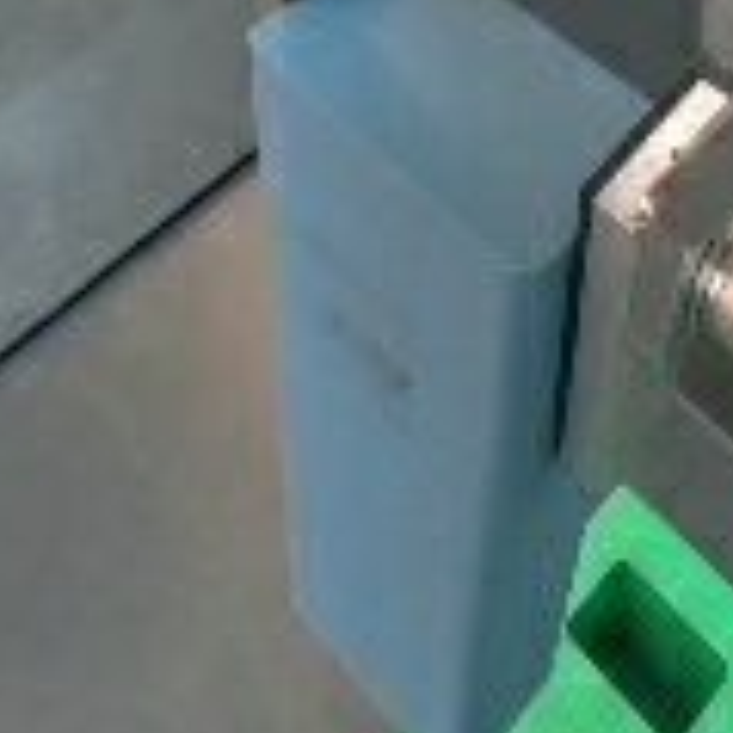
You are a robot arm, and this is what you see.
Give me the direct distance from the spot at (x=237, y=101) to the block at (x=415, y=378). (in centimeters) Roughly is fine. They're about 46 cm apart.
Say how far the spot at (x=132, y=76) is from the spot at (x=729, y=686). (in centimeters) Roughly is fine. I get 40 cm.
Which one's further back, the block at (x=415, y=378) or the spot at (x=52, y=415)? Farther: the spot at (x=52, y=415)
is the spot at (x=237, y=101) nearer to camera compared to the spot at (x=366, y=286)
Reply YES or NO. NO
